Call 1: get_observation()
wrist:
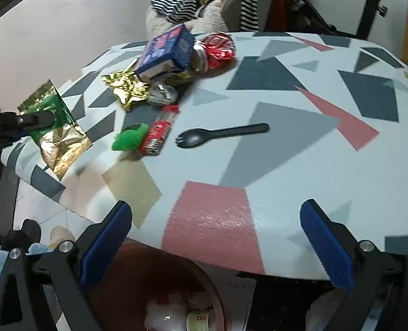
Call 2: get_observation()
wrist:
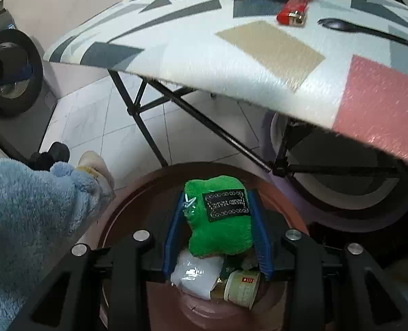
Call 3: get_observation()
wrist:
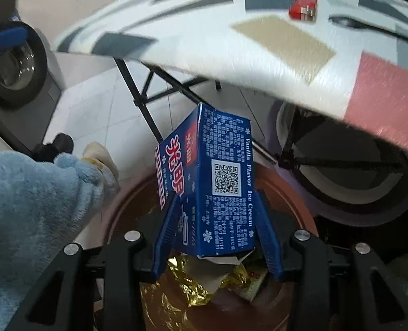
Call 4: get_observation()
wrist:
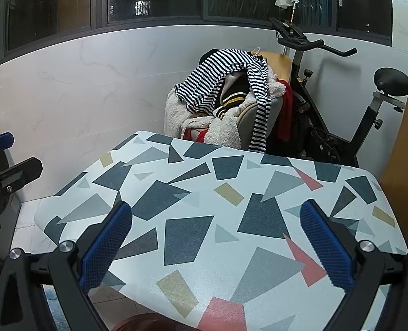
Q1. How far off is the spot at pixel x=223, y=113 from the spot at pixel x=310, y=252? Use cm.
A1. 74.1 centimeters

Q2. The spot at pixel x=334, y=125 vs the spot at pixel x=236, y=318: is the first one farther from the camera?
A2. yep

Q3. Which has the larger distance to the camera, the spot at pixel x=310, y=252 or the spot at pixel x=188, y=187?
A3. the spot at pixel x=188, y=187

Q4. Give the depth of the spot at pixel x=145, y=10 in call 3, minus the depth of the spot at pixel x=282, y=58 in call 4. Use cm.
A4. -76.9 centimeters

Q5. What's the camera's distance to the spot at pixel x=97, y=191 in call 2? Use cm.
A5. 50.3 centimeters

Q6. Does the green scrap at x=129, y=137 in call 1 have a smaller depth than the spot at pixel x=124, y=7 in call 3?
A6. yep

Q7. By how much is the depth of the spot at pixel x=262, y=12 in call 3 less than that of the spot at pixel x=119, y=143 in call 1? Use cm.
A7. 6.9 centimeters

